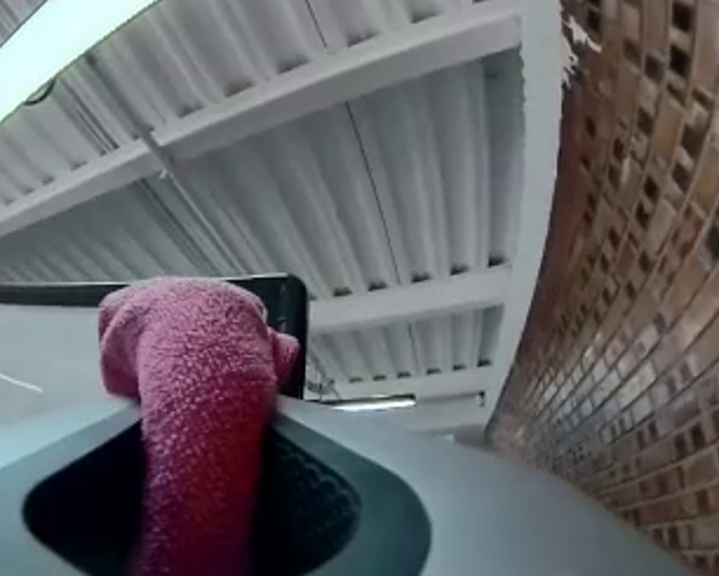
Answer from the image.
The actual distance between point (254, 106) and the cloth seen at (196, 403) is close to 1198 mm.
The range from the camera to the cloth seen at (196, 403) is 75 mm.
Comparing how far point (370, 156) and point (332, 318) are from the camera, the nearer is point (370, 156).
